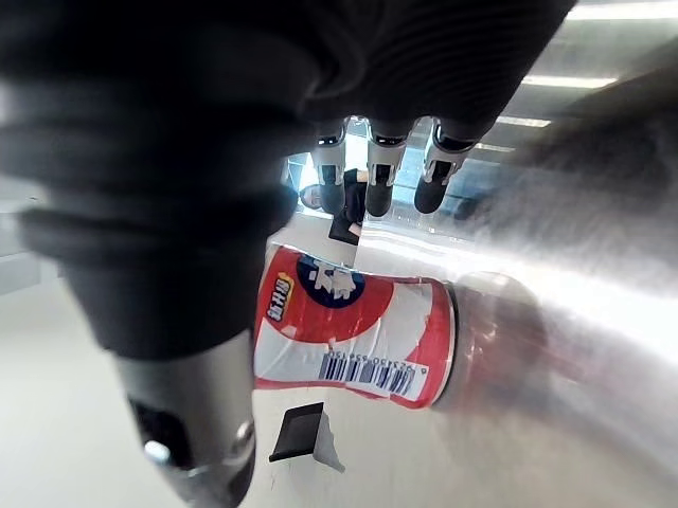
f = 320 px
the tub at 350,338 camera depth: 15.4 cm
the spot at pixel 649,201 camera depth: 9.7 cm
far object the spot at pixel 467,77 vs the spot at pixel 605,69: the spot at pixel 605,69
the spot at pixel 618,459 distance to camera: 9.1 cm
